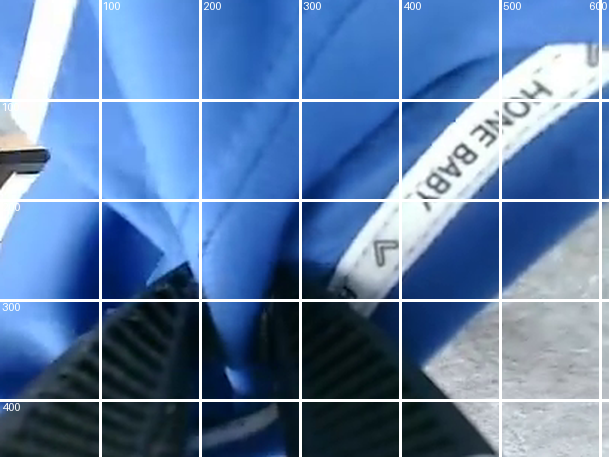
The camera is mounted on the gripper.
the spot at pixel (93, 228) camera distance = 13.4 cm
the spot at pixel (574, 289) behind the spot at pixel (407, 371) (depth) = 8.6 cm
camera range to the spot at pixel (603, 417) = 23.1 cm
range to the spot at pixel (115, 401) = 9.5 cm
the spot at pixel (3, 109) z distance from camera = 19.4 cm
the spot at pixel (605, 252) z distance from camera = 17.2 cm
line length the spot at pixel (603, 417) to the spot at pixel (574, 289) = 7.0 cm
